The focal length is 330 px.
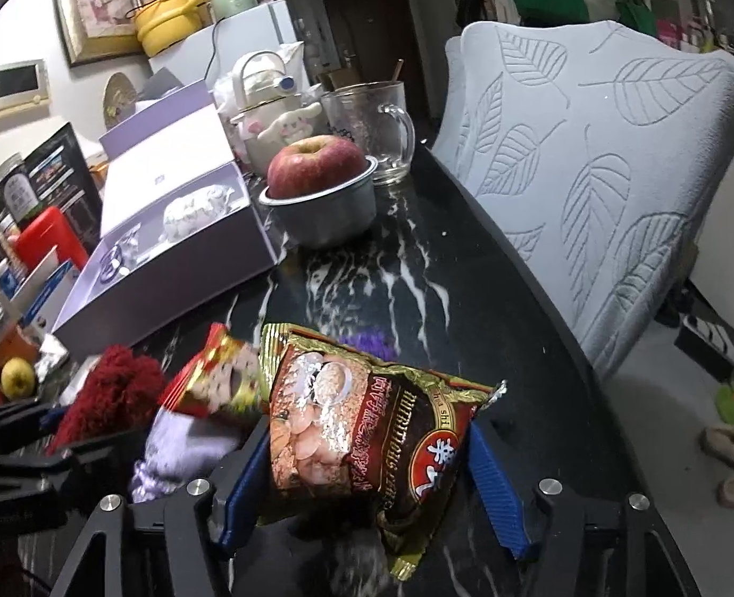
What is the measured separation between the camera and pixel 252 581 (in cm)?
9.4

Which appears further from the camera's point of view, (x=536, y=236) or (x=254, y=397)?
(x=536, y=236)

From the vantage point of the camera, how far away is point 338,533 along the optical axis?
0.355 ft

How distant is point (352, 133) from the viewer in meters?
0.30

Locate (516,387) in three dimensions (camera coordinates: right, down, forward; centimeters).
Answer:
(7.2, 4.1, 14.2)

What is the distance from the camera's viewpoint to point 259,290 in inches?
9.67

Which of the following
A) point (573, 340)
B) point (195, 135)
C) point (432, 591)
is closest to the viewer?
point (432, 591)

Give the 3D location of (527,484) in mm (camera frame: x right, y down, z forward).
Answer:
(41, 47, 66)

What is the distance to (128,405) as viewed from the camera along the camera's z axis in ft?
0.41

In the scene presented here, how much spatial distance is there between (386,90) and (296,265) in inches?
7.51

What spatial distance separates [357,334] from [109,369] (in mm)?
140

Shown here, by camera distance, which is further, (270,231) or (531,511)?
(270,231)

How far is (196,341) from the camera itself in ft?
0.72

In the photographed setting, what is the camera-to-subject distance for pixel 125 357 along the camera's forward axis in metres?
0.14

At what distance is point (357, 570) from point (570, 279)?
30.8 centimetres

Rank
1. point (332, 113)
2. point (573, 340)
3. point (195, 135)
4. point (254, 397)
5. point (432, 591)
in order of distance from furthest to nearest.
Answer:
point (195, 135) → point (332, 113) → point (573, 340) → point (254, 397) → point (432, 591)

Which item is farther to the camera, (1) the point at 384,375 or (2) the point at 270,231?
(2) the point at 270,231

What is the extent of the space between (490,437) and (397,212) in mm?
233

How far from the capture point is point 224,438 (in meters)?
0.13

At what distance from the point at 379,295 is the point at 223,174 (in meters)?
0.32

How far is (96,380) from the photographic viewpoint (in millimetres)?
119

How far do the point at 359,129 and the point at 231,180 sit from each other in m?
0.21

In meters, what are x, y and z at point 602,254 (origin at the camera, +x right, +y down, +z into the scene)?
(0.215, -0.047, 0.244)
